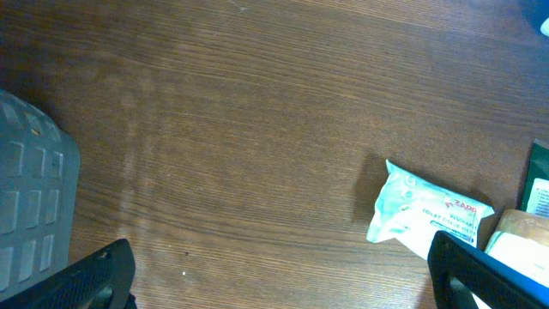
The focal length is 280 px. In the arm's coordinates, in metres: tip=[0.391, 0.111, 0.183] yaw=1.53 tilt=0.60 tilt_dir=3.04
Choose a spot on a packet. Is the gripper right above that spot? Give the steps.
Packet: pixel (420, 209)
Going straight down, the gripper lands at: (265, 215)
Offset right in the picture ~ 0.147 m
Offset up in the picture ~ 0.008 m
Picture right, in the arm's axes = (cos(yaw), sin(yaw)) = (cos(1.53), sin(1.53)) = (0.041, 0.999)
Picture up, in the arm's axes = (-sin(yaw), cos(yaw)) = (-0.999, 0.041)
Move = offset right * picture right + offset up * picture up = 0.147 * (0.041, 0.999) + 0.008 * (-0.999, 0.041) = (-0.002, 0.147) m
Target = tip + move = (0.391, 0.111) + (-0.002, 0.147) = (0.389, 0.258) m
Distance to move = sqrt((-0.002)**2 + 0.147**2) = 0.147 m
Lined up (within 0.02 m)? 0.147 >= 0.02, so no
